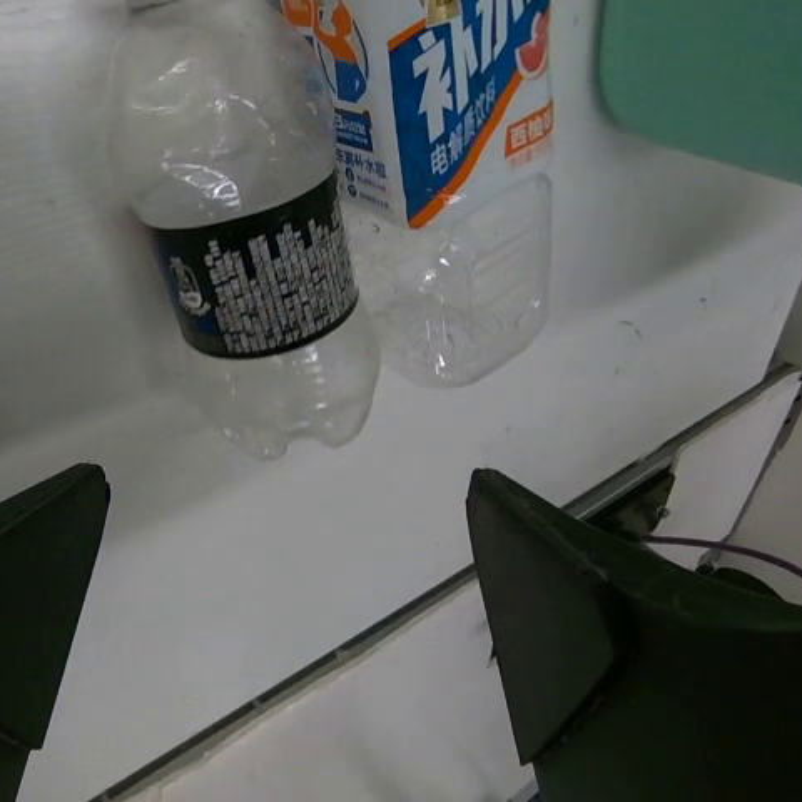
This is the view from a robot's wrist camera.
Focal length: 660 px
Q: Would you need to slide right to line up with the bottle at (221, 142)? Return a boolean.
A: False
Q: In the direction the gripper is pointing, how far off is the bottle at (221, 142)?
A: 64 mm
